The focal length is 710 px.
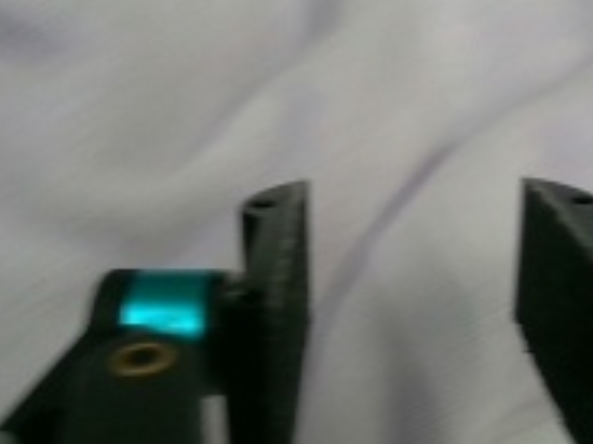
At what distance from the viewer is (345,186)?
18.8 centimetres

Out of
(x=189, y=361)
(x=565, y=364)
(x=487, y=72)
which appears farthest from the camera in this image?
(x=487, y=72)

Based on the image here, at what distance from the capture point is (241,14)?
0.711 feet

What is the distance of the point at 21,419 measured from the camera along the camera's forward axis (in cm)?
6.7

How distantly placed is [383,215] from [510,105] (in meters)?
0.050

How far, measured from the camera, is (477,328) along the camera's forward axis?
0.163 metres

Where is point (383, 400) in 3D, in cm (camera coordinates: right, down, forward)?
(2.0, 4.1, 16.0)

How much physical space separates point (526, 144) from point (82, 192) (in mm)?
117

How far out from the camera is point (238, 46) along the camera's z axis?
0.212 metres

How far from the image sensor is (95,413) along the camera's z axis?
0.062 m

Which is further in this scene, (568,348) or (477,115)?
(477,115)

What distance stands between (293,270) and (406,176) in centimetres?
10.7

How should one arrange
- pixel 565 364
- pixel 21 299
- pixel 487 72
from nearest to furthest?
pixel 565 364 → pixel 21 299 → pixel 487 72

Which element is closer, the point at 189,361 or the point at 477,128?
the point at 189,361

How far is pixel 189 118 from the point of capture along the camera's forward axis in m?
0.201

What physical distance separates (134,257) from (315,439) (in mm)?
64

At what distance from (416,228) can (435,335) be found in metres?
0.029

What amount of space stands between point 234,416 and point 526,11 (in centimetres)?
17.9

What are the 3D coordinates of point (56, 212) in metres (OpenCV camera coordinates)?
(-0.060, -0.003, 0.183)

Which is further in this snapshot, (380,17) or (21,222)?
(380,17)

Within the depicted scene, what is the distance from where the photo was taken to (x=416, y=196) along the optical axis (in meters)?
0.185

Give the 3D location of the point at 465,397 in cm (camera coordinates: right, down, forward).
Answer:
(3.8, 3.9, 15.5)

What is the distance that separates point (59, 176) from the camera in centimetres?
18.6
